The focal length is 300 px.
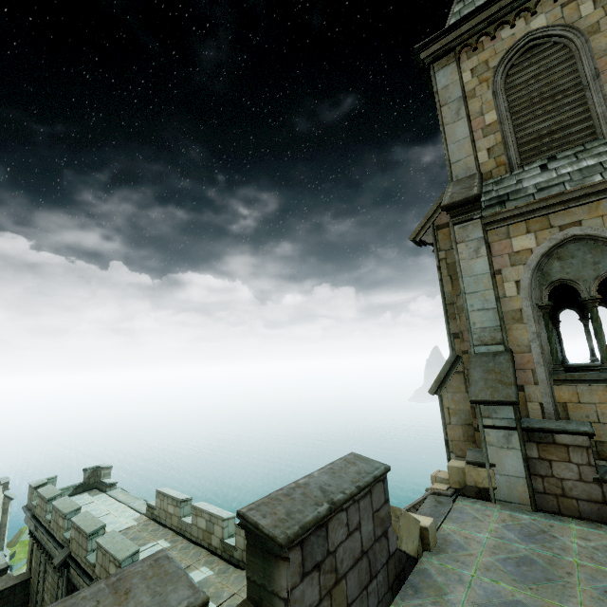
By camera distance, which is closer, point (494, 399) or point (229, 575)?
point (494, 399)

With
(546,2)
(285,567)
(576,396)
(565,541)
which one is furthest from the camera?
(546,2)

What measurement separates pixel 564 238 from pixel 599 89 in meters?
3.93

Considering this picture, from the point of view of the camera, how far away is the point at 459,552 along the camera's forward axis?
16.5ft

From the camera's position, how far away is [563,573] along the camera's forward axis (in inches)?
174

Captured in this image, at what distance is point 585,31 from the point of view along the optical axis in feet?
25.0

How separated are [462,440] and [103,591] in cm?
862

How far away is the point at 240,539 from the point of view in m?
11.3

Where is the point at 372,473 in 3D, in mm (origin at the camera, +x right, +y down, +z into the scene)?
(969, 2399, 4277)

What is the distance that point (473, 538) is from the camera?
541cm

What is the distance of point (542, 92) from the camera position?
8.09m

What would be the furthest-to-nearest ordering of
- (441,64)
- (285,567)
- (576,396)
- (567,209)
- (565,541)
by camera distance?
1. (441,64)
2. (567,209)
3. (576,396)
4. (565,541)
5. (285,567)

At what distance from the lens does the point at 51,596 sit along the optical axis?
1401 centimetres

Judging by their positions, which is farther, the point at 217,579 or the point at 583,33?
the point at 217,579

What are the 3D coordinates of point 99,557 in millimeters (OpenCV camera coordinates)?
(-7324, 9091, 10875)

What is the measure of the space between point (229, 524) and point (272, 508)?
11.5 metres

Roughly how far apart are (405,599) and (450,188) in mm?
9031

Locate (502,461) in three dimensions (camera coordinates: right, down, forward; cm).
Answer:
(433, 344, 661)

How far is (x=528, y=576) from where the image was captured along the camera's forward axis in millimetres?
4414

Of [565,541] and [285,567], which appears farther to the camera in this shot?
[565,541]

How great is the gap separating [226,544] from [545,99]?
17.9 m

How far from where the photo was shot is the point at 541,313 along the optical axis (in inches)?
275

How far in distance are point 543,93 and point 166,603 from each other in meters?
12.2
